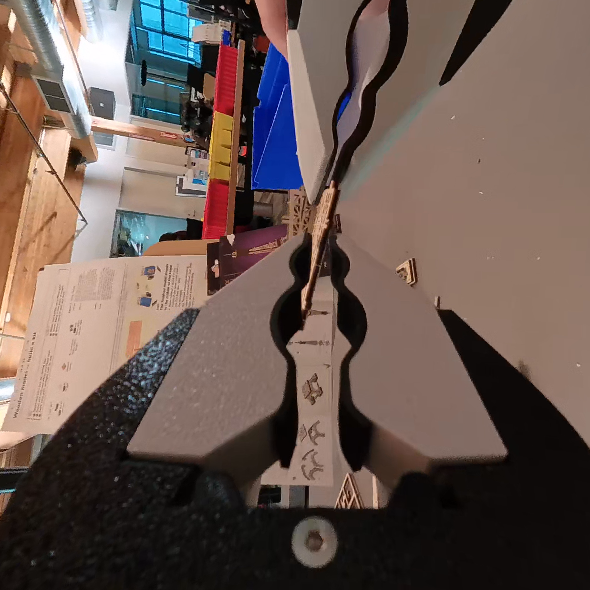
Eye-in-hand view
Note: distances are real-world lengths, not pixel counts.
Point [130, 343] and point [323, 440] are 35 cm apart.
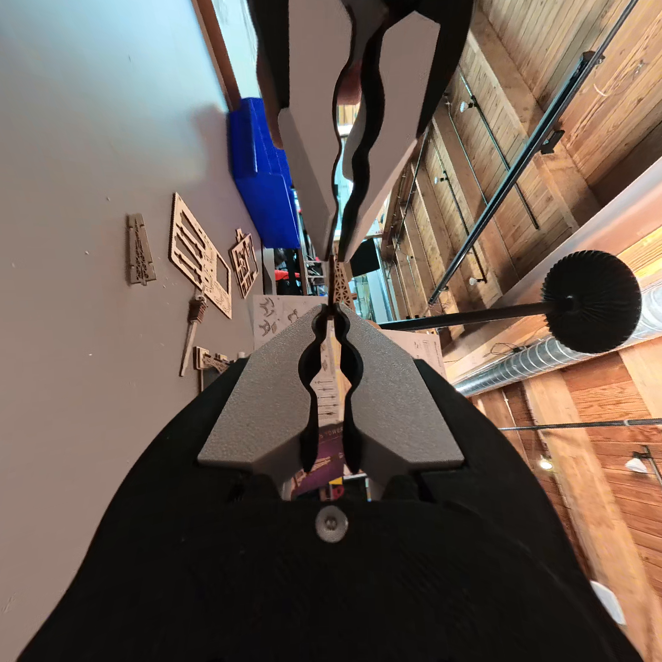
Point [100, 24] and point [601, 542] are 432 cm apart.
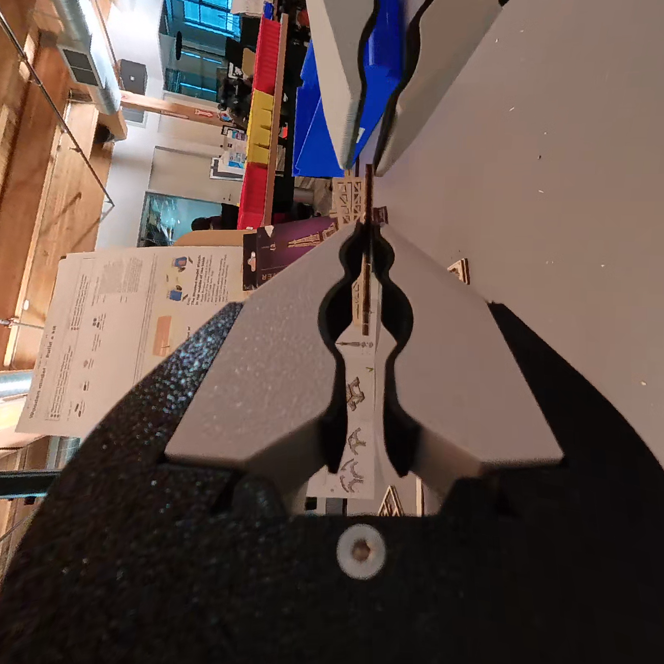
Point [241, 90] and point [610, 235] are 268 cm apart.
